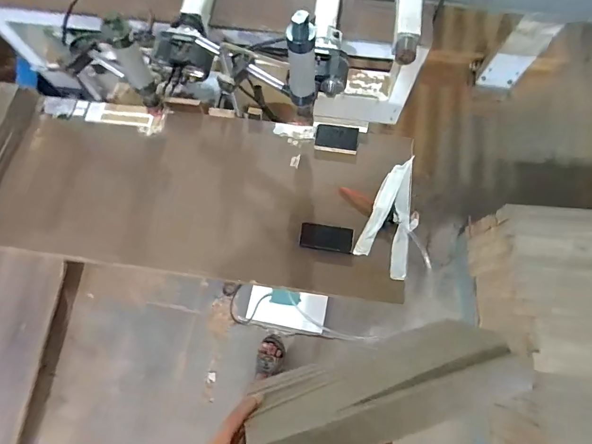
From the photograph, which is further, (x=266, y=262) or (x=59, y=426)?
(x=59, y=426)

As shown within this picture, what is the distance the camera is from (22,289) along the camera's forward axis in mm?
1395

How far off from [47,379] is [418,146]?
2.044 metres

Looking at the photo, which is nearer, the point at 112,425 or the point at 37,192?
the point at 37,192

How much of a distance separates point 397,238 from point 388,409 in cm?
33.9

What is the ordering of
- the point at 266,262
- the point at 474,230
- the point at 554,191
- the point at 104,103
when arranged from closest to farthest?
1. the point at 266,262
2. the point at 104,103
3. the point at 474,230
4. the point at 554,191

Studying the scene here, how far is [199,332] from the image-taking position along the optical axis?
60.81 inches

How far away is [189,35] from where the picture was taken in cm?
85.5

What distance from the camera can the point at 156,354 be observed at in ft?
5.010

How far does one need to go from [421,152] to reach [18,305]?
6.491ft

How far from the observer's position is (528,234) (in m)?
1.122

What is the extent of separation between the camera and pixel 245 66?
711mm

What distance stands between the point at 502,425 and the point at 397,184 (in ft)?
3.281

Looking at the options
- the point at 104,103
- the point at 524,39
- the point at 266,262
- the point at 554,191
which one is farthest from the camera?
the point at 554,191

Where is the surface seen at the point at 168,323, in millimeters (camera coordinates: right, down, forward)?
(-569, 451, 1554)

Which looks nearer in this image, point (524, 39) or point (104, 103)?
point (104, 103)

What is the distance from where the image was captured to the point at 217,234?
30.04 inches

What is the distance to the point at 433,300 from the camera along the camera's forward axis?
1.610m

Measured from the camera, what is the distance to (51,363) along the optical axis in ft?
4.689

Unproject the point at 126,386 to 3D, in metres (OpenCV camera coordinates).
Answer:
(-0.723, 0.705, 1.495)

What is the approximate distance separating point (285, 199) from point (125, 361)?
1213 mm

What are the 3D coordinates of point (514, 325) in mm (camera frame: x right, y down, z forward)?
(744, 354, 1192)

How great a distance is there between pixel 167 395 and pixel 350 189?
50.34 inches
